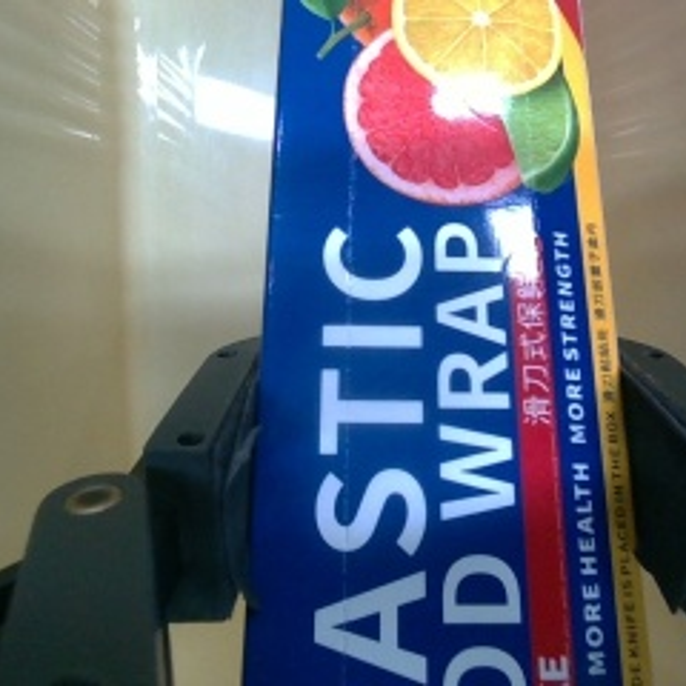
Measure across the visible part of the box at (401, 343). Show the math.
True size ≈ 4.9 cm
Opposite edges: (264, 343), (613, 343)
Size in pixels = 613 - 264 = 349 px
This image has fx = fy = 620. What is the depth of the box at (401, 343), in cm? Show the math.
Distance from the camera = focal length * true size / size in pixels = 620 * 4.9 / 349 = 8.7 cm
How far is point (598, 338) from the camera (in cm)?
8.8
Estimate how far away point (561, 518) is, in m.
0.083
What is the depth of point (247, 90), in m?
0.216
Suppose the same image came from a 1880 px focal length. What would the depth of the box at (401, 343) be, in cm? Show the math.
Distance from the camera = focal length * true size / size in pixels = 1880 * 4.9 / 349 = 26.4 cm
